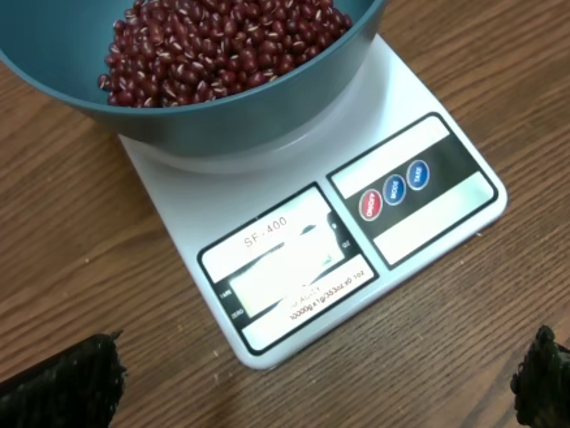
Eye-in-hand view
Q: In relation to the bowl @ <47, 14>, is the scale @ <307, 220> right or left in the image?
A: Right
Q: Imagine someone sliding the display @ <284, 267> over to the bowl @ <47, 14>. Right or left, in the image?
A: Left
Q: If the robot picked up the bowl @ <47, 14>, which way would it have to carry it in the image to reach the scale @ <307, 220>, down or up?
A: Down
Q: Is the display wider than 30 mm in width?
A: Yes
